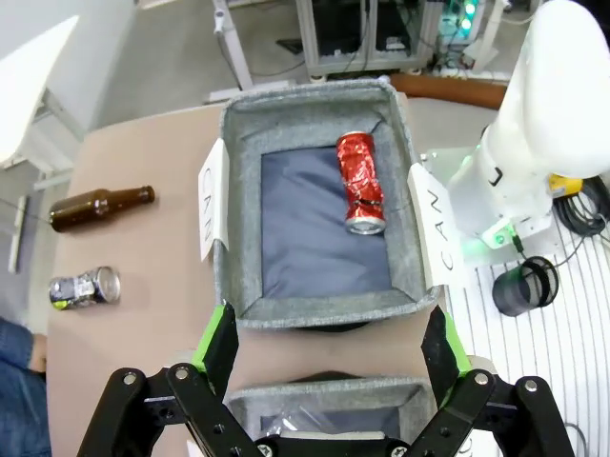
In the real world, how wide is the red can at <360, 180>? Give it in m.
0.04 m.
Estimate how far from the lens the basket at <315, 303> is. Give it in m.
0.40 m.
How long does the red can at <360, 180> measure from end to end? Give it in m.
0.13 m.
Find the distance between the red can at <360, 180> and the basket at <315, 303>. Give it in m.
0.16 m.
